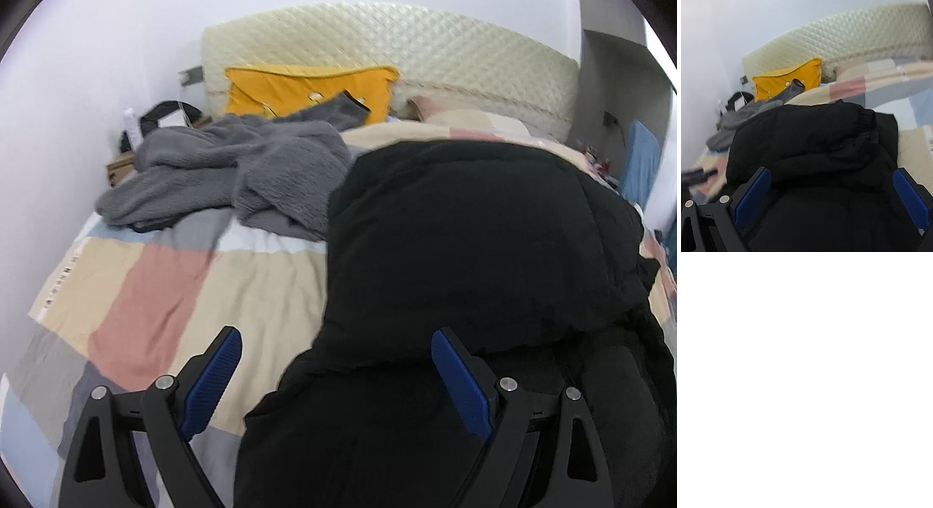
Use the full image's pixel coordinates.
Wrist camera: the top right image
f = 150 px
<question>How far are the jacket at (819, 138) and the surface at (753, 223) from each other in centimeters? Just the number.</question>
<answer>22.0</answer>
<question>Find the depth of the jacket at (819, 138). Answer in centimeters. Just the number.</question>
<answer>26.1</answer>
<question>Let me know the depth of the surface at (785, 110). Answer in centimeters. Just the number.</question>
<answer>33.8</answer>
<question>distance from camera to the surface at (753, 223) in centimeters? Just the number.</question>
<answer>23.5</answer>
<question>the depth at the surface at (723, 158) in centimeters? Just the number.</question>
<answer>69.3</answer>
